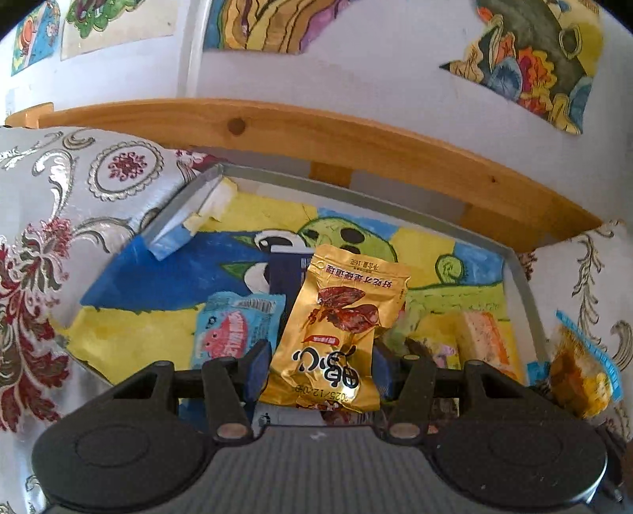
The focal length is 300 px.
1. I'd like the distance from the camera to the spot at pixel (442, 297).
26.1 centimeters.
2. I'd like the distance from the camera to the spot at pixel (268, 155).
29.2 centimeters.
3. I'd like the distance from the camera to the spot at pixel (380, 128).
26.3 centimeters.
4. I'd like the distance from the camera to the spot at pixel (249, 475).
4.7 centimeters.
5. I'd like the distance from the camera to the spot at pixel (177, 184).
24.6 centimeters.
